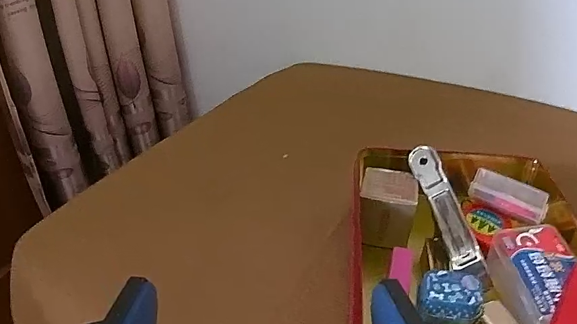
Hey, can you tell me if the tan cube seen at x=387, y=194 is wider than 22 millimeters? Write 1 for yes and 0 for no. 1
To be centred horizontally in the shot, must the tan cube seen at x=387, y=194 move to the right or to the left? left
